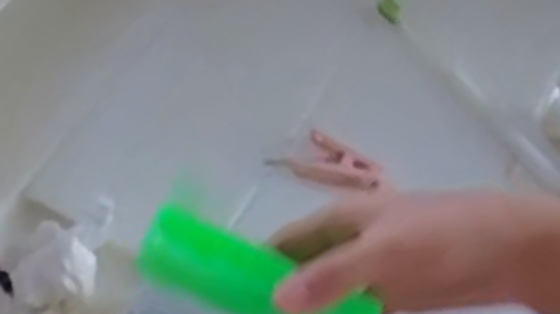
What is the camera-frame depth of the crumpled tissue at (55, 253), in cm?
58.4
